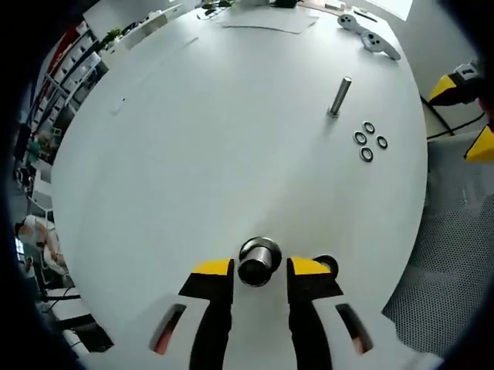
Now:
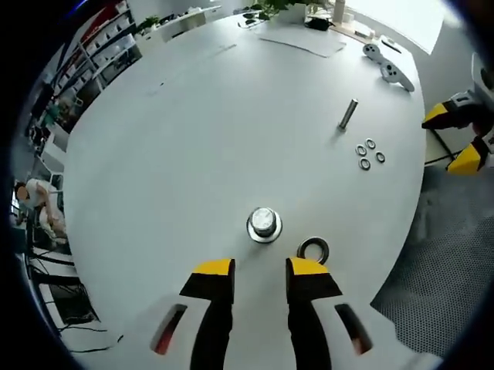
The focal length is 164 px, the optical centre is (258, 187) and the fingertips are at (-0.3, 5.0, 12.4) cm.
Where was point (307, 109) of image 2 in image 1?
[289, 97]
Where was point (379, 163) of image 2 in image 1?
[381, 149]
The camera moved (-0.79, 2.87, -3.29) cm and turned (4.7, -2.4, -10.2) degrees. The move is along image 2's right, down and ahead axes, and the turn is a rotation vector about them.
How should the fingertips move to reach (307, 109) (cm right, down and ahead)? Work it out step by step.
Match in image 1: (289, 97)
Lens distortion: noticeable, but triangulation still works here
Corrected for the turn = (289, 97) rotated by (-4.7, 2.4, 10.2) degrees = (309, 120)
Parallax in y = 120 - 109 = 11 px
Pixels from centre = 120 - 187 = -67 px
Depth = (focal length * move down - pixels from centre * move ahead) / parallax = (164 * 2.87 - (-67) * (-3.29)) / 11 = (470.68 - 220.43) / 11 = 250.25 / 11 = 22.8 cm
Right of the camera ≈ 7.7 cm
Down from the camera ≈ -12.2 cm
Offset = (right, down, depth) - fingertips = (7.7, -12.2, 22.8) - (-0.3, 5.0, 12.4) = (8.0, -17.2, 10.4) cm
Is that point where the fingertips would close? no
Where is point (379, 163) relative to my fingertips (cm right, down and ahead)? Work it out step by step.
Match in image 1: (381, 149)
Lens distortion: too large to triangulate
Estimated depth ≈ 19.6 cm
Right of the camera ≈ 18.3 cm
Down from the camera ≈ -3.7 cm
Offset = (right, down, depth) - fingertips = (18.3, -3.7, 19.6) - (-0.3, 5.0, 12.4) = (18.6, -8.7, 7.2) cm
Is that point where the fingertips would close? no
